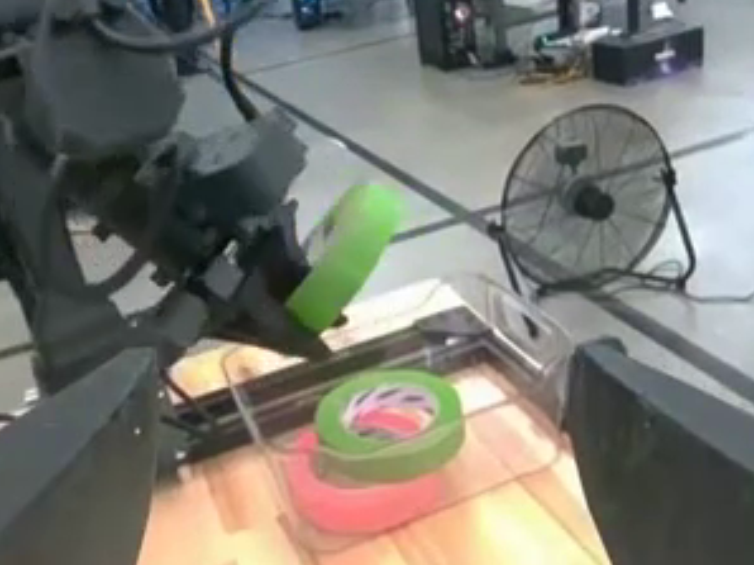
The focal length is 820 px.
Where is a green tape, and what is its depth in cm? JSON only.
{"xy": [345, 244], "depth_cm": 45.3}
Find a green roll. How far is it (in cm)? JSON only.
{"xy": [390, 399], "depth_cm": 64.5}
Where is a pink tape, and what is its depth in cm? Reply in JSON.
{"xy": [345, 510], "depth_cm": 61.7}
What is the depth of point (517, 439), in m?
0.671
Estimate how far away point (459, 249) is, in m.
2.979
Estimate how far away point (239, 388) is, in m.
0.805
